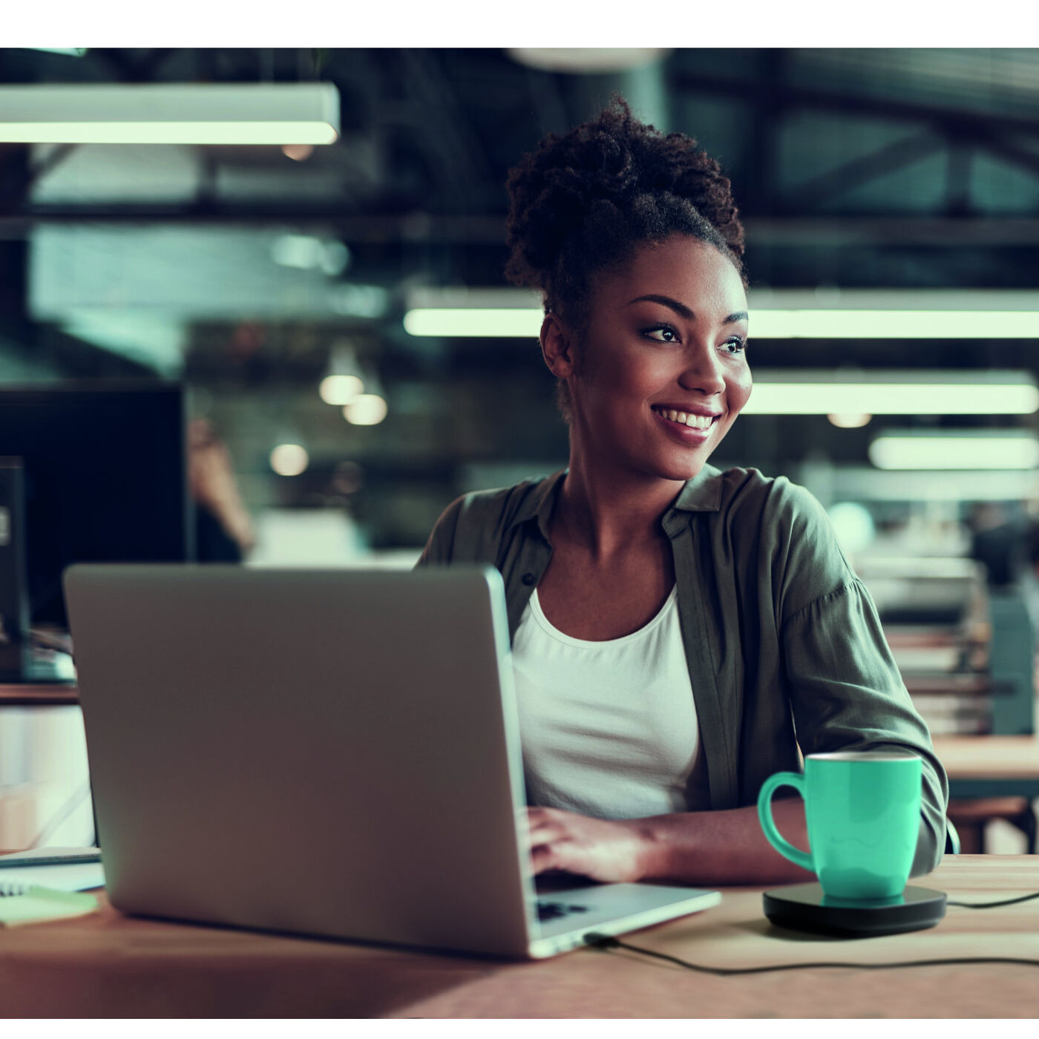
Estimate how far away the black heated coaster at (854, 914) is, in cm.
87.5
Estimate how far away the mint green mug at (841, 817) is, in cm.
87.2
